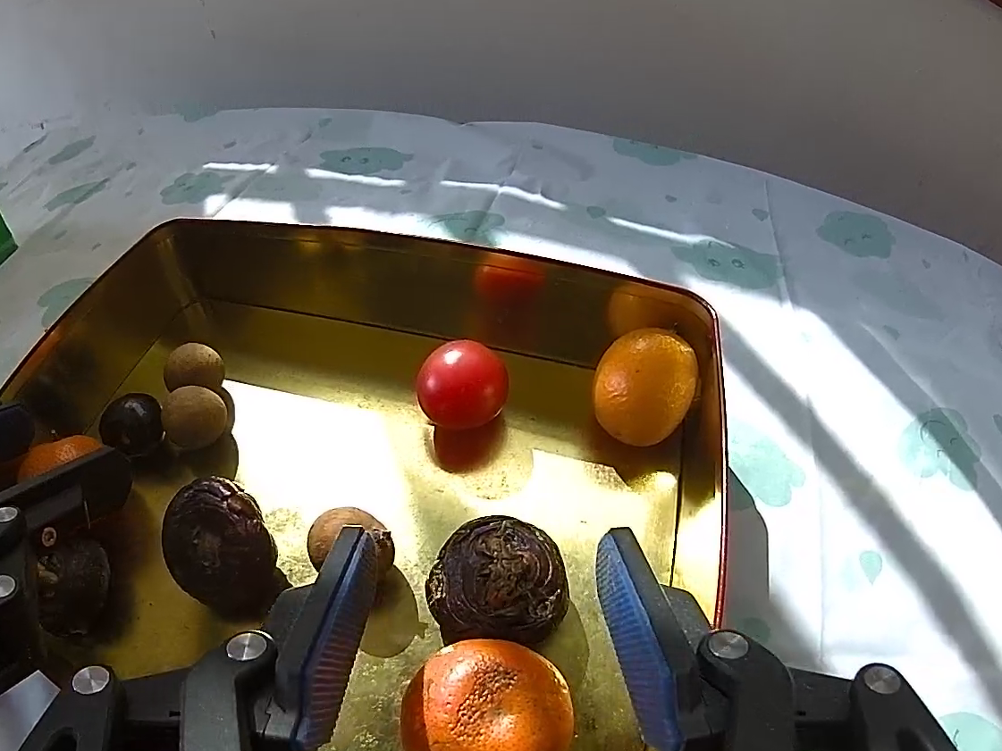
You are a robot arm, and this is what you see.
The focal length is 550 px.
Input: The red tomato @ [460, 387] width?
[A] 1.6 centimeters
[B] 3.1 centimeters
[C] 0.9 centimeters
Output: B
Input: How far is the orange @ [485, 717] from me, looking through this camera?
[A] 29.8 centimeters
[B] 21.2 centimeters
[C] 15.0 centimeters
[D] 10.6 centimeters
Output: D
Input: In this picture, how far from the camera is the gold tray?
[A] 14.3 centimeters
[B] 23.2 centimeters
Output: B
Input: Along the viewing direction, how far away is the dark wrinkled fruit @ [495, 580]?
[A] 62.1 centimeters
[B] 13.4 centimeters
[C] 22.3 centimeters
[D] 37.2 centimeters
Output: B
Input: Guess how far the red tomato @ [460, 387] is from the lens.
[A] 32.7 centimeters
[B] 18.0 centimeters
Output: B
